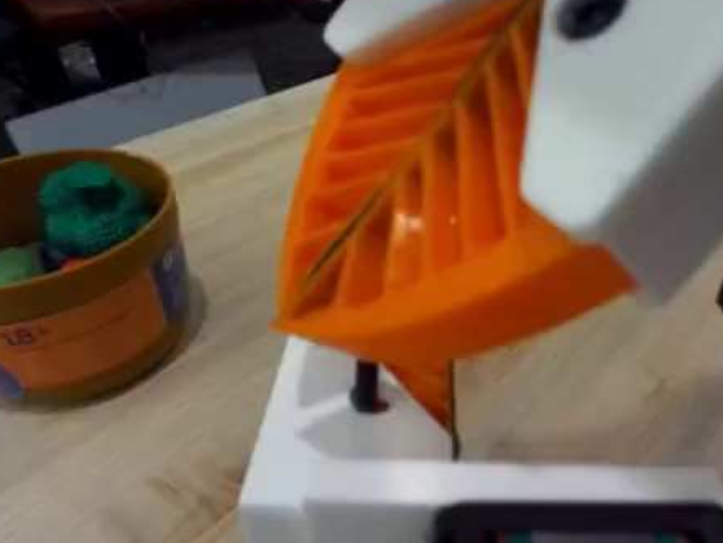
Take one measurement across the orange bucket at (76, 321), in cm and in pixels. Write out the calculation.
Real size ≈ 15.8 cm
Edge pixels: (46, 151), (64, 404)
Size in the image = √((64 - 46)² + (404 - 151)²) = 254 px
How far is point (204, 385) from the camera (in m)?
0.360
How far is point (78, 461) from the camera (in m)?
0.318
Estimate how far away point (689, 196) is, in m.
0.093
